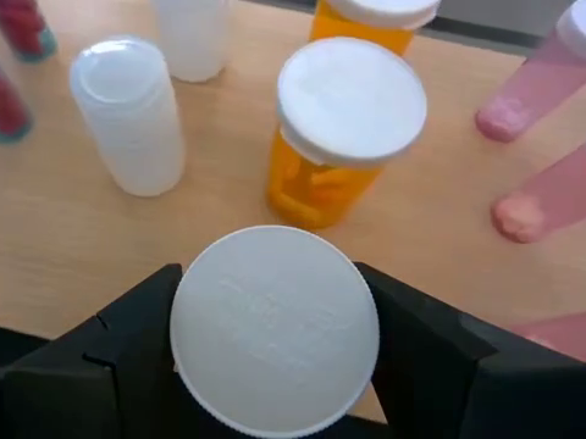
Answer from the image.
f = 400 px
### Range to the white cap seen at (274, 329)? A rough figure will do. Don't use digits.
eight centimetres

